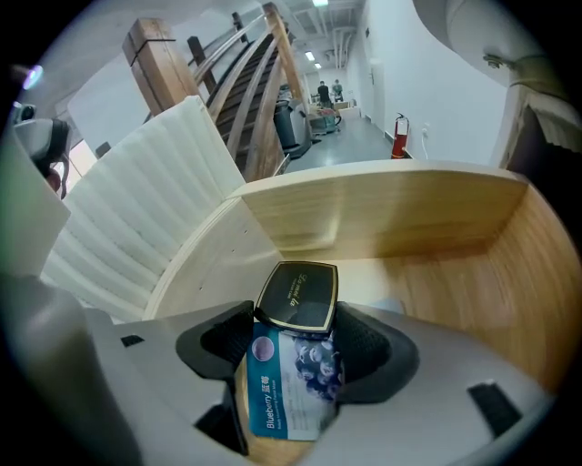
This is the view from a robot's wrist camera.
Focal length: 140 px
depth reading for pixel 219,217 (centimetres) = 8.6
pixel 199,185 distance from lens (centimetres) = 7.8
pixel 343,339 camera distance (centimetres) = 7.8
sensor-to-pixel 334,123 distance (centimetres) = 212.7
